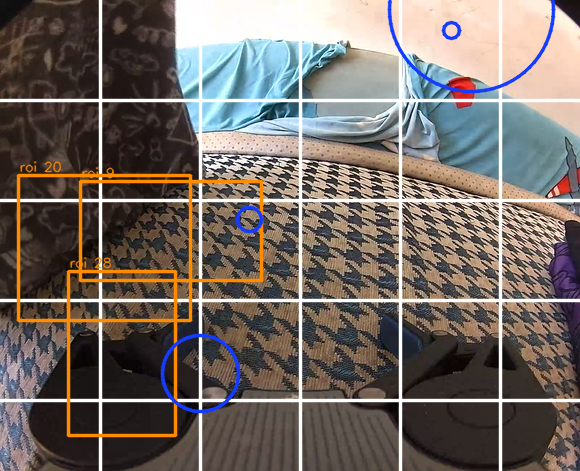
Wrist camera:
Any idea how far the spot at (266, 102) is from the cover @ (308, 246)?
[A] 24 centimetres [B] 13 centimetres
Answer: [A] 24 centimetres
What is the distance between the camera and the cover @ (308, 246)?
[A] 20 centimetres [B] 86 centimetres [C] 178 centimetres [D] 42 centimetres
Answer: [A] 20 centimetres
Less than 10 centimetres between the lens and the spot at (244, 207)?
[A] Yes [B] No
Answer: [B] No
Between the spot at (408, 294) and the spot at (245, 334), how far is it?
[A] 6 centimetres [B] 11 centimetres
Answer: [B] 11 centimetres
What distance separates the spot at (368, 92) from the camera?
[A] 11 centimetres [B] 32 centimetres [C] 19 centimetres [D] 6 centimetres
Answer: [B] 32 centimetres
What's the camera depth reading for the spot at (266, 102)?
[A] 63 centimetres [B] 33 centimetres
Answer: [B] 33 centimetres
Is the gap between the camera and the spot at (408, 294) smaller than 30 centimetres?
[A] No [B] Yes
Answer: [B] Yes
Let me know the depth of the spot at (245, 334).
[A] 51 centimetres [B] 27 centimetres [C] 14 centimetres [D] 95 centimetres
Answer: [C] 14 centimetres
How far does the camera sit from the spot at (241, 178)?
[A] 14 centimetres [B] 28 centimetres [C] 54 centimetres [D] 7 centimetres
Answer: [B] 28 centimetres
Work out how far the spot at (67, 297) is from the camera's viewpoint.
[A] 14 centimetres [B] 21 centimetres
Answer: [A] 14 centimetres
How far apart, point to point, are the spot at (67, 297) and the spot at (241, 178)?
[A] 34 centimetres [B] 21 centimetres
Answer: [B] 21 centimetres
